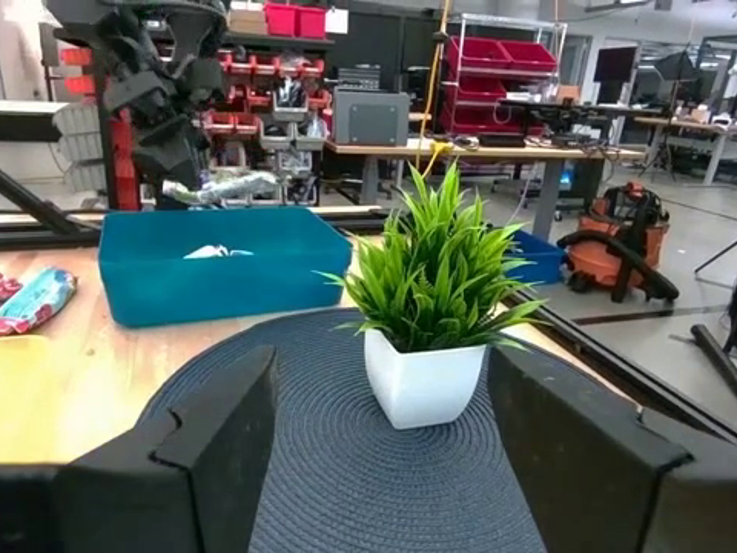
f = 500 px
> How far is the small green plant at (x=435, y=292) from the end effector fingertips?
211 mm
